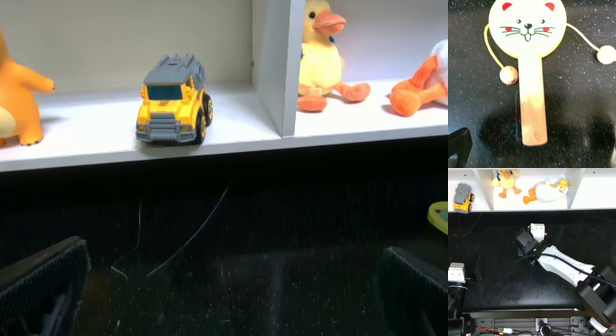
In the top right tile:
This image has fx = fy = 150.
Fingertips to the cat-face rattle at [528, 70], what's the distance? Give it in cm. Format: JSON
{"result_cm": 4.3}
